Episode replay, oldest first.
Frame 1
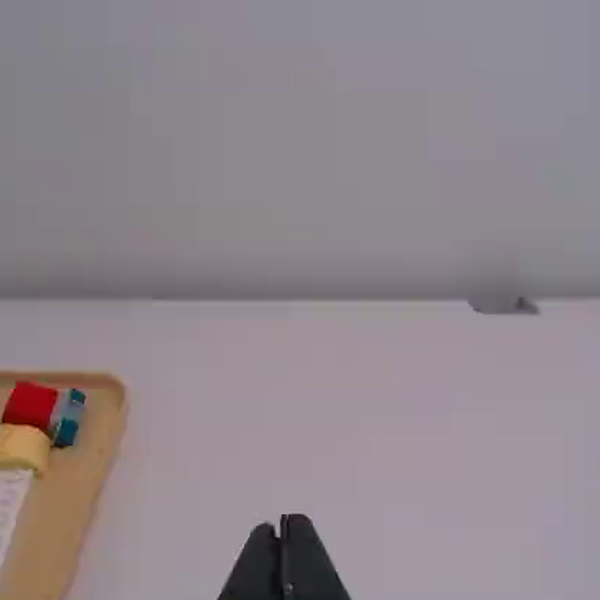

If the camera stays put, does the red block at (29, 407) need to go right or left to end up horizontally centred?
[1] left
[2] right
2
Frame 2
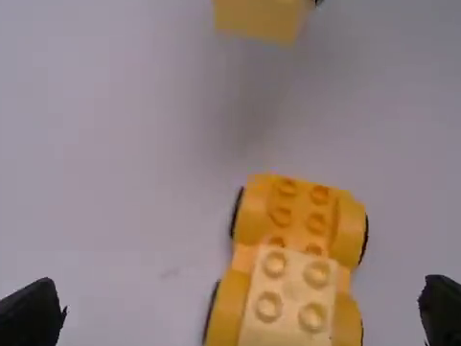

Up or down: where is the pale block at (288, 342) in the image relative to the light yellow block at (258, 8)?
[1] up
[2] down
2
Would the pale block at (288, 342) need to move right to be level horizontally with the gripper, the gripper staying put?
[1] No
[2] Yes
1
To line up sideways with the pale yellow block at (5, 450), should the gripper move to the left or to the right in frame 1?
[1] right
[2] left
2
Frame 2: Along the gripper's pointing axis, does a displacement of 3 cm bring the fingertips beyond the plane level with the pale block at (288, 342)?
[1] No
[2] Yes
2
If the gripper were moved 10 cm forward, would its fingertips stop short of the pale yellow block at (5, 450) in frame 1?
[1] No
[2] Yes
2
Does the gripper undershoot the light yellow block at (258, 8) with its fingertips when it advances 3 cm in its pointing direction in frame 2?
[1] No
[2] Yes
2
